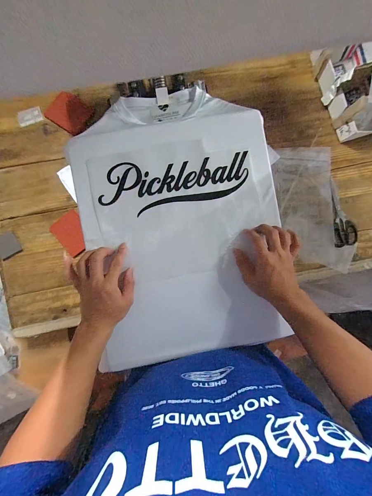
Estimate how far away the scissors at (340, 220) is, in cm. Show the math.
Edge pixels: (332, 178), (337, 248)
Actual size across the line of sight ≈ 18.2 cm
Size in pixels = √((337 − 332)² + (248 − 178)²) = 70 px
Focal length ≈ 230 px
Distance from the camera = focal length × actual size ÷ size in pixels = 230 × 18.2 ÷ 70 = 59.8 cm
